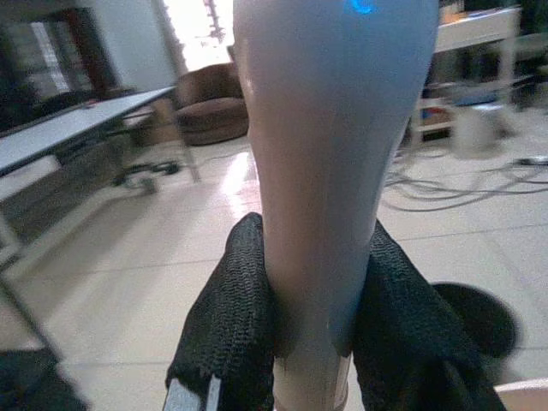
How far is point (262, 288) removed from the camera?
0.062 m

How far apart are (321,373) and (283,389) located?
0.012m

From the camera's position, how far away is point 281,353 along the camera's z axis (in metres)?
0.075

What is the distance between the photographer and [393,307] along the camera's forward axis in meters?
0.061

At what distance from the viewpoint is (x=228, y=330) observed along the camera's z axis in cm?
5.5

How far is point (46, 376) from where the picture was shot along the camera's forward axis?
2.979 ft

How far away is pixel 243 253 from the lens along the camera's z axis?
68 millimetres

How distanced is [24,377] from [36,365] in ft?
0.108

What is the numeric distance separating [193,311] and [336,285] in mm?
29

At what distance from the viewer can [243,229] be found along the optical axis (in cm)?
7.5

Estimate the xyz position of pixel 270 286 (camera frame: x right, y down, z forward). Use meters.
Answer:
(-0.001, 0.015, 0.066)

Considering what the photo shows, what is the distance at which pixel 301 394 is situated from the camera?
0.082 metres

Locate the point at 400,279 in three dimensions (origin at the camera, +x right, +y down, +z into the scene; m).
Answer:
(0.023, 0.013, 0.066)

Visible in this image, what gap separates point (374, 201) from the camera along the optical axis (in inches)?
2.24

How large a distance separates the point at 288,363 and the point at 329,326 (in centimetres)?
1.6

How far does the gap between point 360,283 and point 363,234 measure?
1.2 centimetres

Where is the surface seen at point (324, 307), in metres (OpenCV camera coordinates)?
(0.009, 0.018, 0.064)

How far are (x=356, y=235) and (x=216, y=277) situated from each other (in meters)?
0.028
